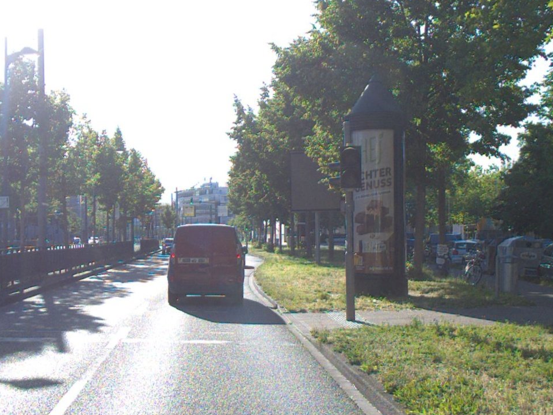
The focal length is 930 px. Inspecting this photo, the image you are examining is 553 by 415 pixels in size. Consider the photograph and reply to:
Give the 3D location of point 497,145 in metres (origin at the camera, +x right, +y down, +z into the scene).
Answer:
(6.67, -1.78, 28.58)

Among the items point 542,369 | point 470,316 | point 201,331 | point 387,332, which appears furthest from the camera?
point 470,316

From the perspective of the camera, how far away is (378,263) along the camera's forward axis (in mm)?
23135

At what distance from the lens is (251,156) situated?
190 feet

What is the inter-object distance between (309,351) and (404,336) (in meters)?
1.38

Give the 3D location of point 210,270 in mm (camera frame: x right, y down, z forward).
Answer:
(-1443, 1320, 20306)

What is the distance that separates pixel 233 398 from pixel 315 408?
0.98 m

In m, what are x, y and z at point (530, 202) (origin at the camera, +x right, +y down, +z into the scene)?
(16.14, -0.29, 60.15)

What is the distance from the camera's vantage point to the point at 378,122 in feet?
76.1

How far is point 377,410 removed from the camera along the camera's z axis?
894 cm

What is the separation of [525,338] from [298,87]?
659 inches

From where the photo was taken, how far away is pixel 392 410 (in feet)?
27.5

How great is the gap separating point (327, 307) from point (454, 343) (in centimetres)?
792

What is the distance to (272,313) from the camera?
20.0m

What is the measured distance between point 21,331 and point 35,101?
1438cm

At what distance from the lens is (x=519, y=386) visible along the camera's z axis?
8.89 metres

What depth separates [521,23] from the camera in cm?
1924

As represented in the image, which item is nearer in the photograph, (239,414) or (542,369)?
(239,414)

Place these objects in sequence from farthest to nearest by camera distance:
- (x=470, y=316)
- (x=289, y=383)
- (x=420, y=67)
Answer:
(x=420, y=67), (x=470, y=316), (x=289, y=383)

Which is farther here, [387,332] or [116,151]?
[116,151]

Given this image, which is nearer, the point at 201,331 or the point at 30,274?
the point at 201,331

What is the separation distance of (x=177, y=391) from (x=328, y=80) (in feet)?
59.7

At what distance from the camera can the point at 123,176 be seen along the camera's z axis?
160 ft
